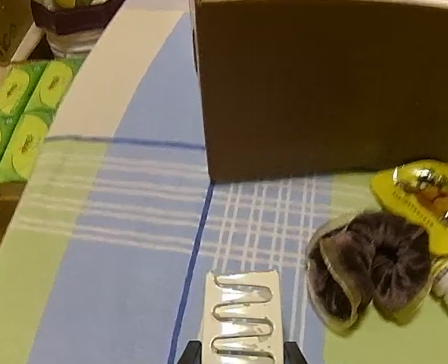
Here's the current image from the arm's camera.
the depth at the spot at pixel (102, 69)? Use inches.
roughly 13.1 inches

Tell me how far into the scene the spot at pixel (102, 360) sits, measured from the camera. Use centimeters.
roughly 18.9 centimeters

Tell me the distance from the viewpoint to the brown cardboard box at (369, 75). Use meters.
roughly 0.196 meters

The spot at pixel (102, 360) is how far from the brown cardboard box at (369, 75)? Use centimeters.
roughly 19.1 centimeters

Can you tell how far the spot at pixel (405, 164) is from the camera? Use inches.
roughly 10.1 inches

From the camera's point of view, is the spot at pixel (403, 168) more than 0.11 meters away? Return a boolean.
true

